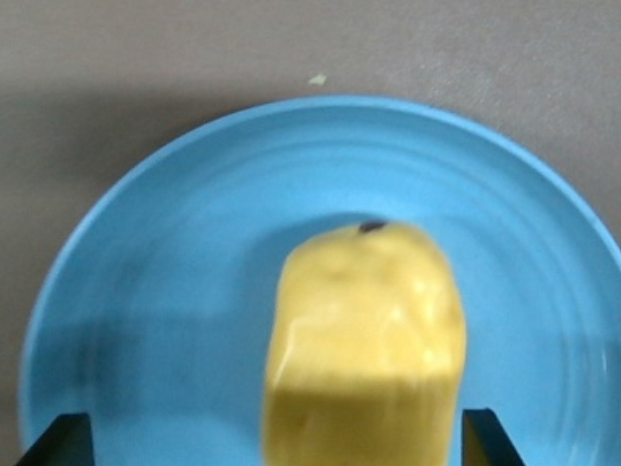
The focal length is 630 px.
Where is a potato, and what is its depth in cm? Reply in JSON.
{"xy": [364, 374], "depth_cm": 16.7}
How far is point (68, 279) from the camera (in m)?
0.19
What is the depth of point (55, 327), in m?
0.19
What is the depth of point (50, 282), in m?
0.19
